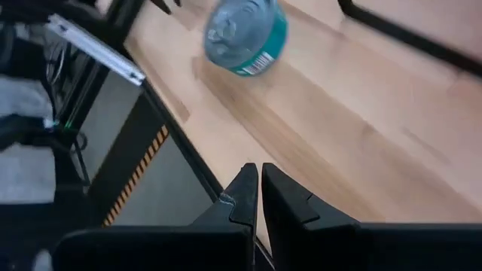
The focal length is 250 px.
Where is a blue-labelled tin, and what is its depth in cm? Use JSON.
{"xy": [246, 27], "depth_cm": 22.5}
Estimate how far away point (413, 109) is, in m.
0.173
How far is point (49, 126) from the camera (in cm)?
47.3
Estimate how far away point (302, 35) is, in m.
0.232
